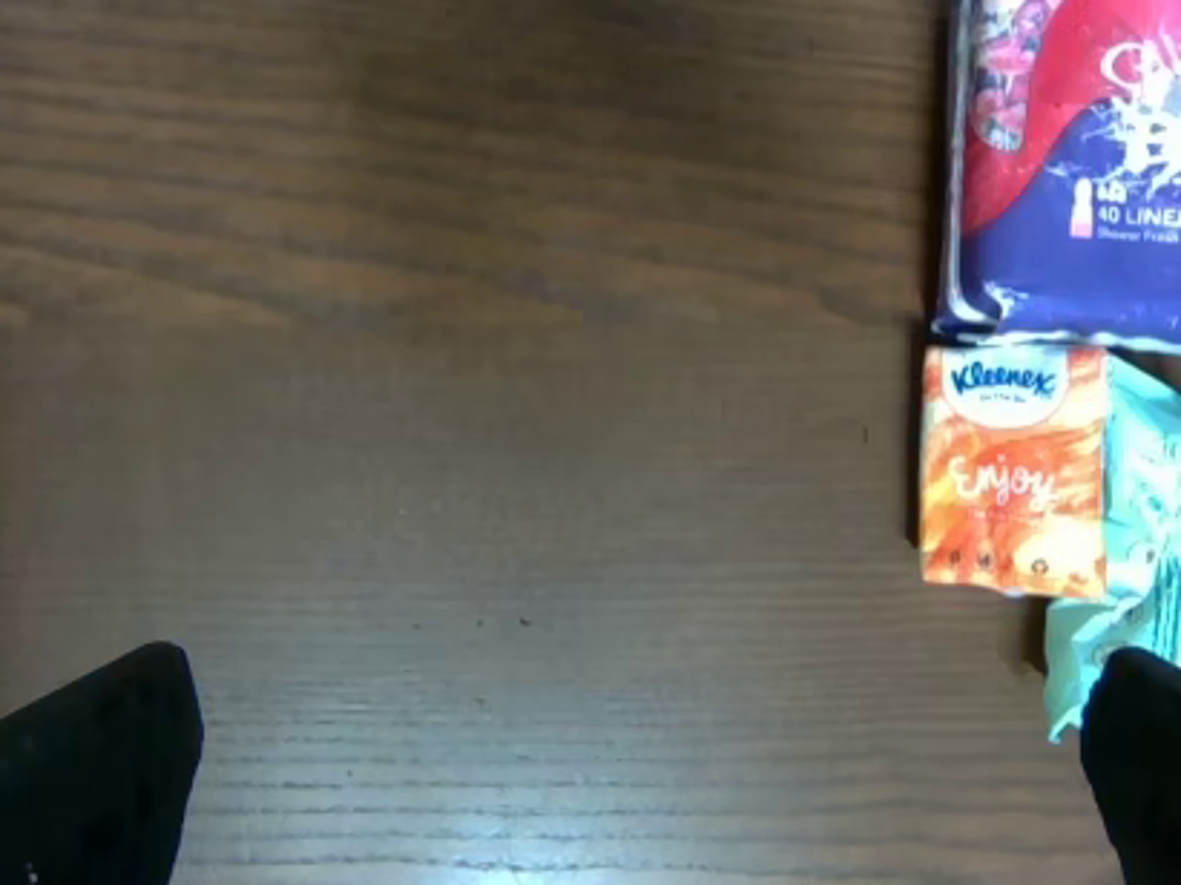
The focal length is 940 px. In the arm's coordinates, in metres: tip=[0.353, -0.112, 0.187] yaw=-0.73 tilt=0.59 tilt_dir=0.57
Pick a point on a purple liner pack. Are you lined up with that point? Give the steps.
Purple liner pack: at (1162, 139)
Going straight down, the gripper lands at: (517, 550)
Gap right in the picture ≈ 0.175 m
Gap up in the picture ≈ 0.121 m
Picture right, in the arm's axes = (cos(yaw), sin(yaw)) = (cos(-0.73), sin(-0.73)) = (0.745, -0.667)
Picture up, in the arm's axes = (-sin(yaw), cos(yaw)) = (0.667, 0.745)
Move = gap right × picture right + gap up × picture up = 0.175 × (0.745, -0.667) + 0.121 × (0.667, 0.745) = (0.211, -0.027) m
Goal = tip + move = (0.353, -0.112) + (0.211, -0.027) = (0.564, -0.139) m
Distance to move = √(0.211² + (-0.027)²) = 0.213 m
Lined up (within 0.02 m)? 0.213 ≥ 0.02, so no
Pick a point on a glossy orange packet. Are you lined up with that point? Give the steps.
Glossy orange packet: at (1015, 397)
Going straight down, the gripper lands at: (517, 550)
Gap right in the picture ≈ 0.146 m
Gap up in the picture ≈ 0.049 m
Picture right, in the arm's axes = (cos(yaw), sin(yaw)) = (cos(-0.73), sin(-0.73)) = (0.745, -0.667)
Picture up, in the arm's axes = (-sin(yaw), cos(yaw)) = (0.667, 0.745)
Move = gap right × picture right + gap up × picture up = 0.146 × (0.745, -0.667) + 0.049 × (0.667, 0.745) = (0.141, -0.061) m
Goal = tip + move = (0.353, -0.112) + (0.141, -0.061) = (0.494, -0.173) m
Distance to move = √(0.141² + (-0.061)²) = 0.154 m
Lined up (within 0.02 m)? 0.154 ≥ 0.02, so no
